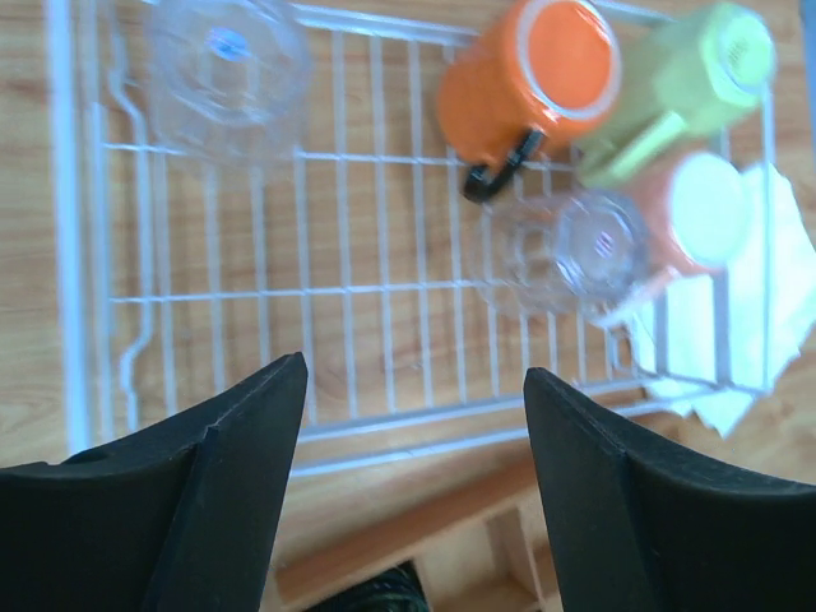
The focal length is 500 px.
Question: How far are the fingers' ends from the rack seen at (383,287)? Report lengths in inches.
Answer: 8.9 in

